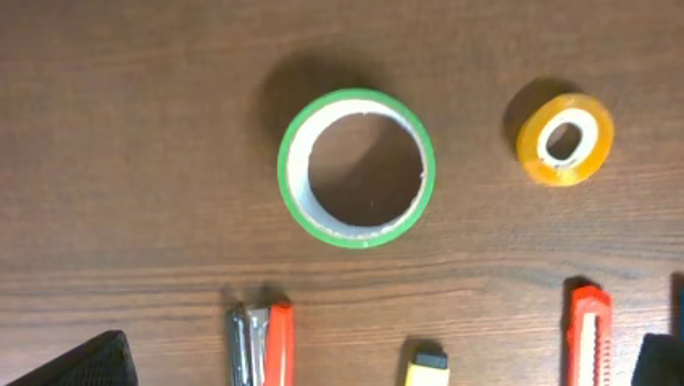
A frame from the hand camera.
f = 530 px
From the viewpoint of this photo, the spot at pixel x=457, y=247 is 0.34 metres away.
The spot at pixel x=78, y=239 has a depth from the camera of 0.38 metres.
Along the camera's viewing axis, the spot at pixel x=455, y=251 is 0.34 metres out.
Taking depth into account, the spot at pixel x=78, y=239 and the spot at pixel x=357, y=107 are 0.22 metres apart.
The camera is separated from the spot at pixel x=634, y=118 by 0.32 metres.
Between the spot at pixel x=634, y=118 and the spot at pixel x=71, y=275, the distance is 0.39 metres.
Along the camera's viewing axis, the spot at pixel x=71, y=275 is 0.38 metres out.
